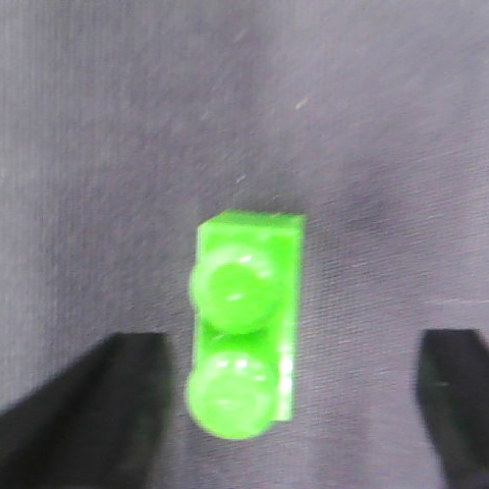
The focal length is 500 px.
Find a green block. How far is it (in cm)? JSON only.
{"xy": [243, 284], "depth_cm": 14.7}
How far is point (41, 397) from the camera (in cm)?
7.9
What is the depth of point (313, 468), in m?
0.21
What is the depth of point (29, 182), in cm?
19.9
